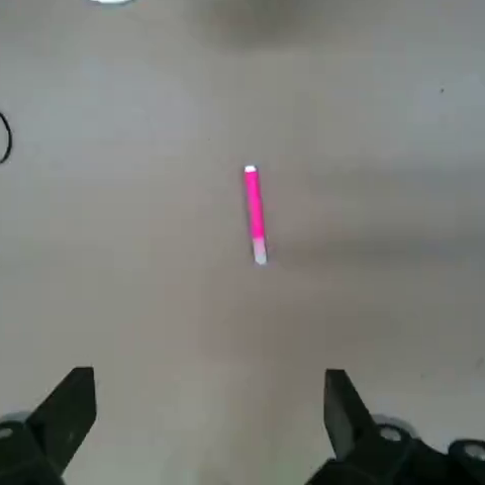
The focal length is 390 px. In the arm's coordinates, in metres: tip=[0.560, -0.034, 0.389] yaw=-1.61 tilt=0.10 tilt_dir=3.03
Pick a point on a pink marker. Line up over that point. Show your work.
Pink marker: at (255, 201)
Going straight down, the gripper lands at: (234, 219)
Error right in the picture ≈ 0.028 m
Error up in the picture ≈ 0.026 m
Picture right, in the arm's axes = (cos(yaw), sin(yaw)) = (cos(-1.61), sin(-1.61)) = (-0.039, -0.999)
Picture up, in the arm's axes = (-sin(yaw), cos(yaw)) = (0.999, -0.039)
Move = error right × picture right + error up × picture up = 0.028 × (-0.039, -0.999) + 0.026 × (0.999, -0.039) = (0.025, -0.029) m
New position = tip + move = (0.560, -0.034) + (0.025, -0.029) = (0.585, -0.063) m
Distance to move = √(0.025² + (-0.029)²) = 0.038 m
Already lined up (within 0.02 m)? 0.038 ≥ 0.02, so no
